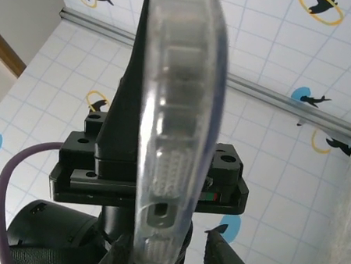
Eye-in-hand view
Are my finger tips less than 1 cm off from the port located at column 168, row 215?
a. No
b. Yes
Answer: a
